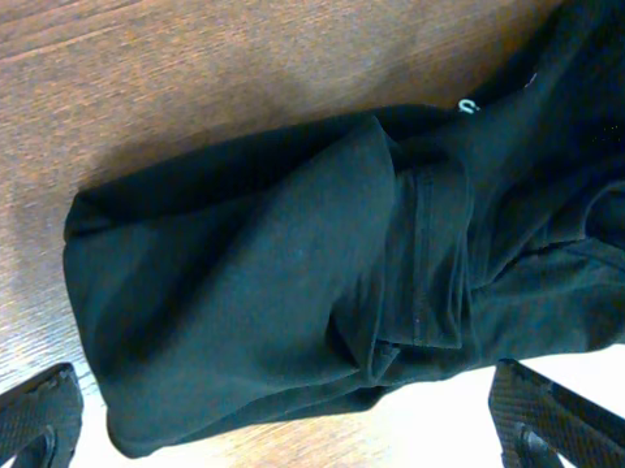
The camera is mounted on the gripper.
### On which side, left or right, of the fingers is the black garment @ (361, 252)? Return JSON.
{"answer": "right"}

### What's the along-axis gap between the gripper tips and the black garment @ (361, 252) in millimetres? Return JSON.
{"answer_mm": 94}

